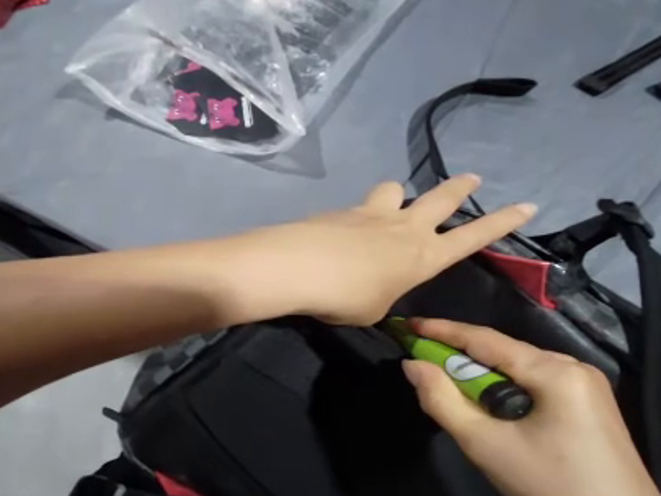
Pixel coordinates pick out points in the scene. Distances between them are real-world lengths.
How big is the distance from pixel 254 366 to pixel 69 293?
0.525 feet

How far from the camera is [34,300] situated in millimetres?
174

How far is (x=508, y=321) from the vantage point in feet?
1.011

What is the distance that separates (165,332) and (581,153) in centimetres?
45.9

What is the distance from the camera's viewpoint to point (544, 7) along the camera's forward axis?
1.956ft

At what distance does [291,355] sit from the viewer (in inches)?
12.40

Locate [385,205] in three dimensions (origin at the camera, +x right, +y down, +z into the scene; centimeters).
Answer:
(2.9, -3.1, 28.8)

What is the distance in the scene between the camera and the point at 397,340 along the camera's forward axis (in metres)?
0.288

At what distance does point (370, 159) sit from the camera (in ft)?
1.569

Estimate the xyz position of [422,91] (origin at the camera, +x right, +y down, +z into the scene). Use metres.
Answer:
(0.088, -0.204, 0.517)

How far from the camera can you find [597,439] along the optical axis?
20.9 cm

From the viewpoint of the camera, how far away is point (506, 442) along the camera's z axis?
215 mm

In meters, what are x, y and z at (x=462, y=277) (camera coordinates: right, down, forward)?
(0.075, 0.023, 0.308)

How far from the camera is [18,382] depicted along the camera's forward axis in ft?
0.586
